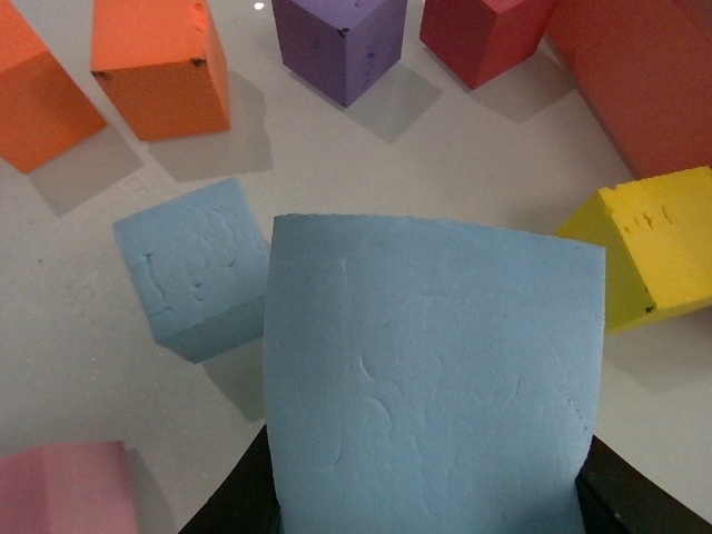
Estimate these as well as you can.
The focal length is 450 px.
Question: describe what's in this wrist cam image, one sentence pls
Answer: Several coloured blocks in orange, purple, red, yellow, pink and light blue sit on a pale surface, with a light blue block close to the camera in front of the dark gripper fingers.

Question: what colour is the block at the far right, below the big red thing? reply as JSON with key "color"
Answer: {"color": "yellow"}

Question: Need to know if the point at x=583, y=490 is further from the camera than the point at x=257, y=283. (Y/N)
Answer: N

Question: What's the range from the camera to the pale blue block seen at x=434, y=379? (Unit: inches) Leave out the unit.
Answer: 3

